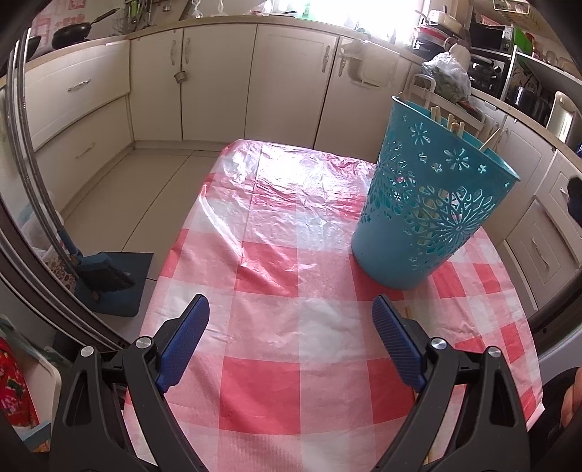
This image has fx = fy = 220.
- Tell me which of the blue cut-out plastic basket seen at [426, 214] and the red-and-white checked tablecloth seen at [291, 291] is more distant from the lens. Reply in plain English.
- The more distant is the red-and-white checked tablecloth.
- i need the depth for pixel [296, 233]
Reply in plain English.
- 239 millimetres from the camera.
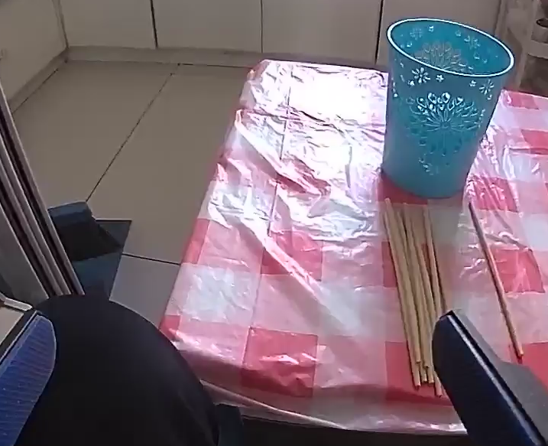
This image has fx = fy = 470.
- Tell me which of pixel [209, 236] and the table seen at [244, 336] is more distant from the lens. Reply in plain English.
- The more distant is pixel [209, 236].
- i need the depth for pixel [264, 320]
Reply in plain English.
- 378 millimetres from the camera.
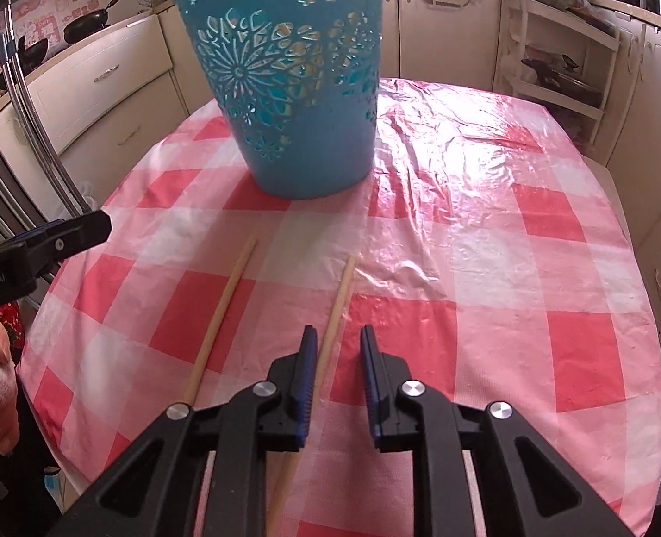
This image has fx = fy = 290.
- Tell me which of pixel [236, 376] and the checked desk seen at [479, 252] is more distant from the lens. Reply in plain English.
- The more distant is the checked desk seen at [479, 252].
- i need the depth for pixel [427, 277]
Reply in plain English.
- 145 millimetres from the camera.
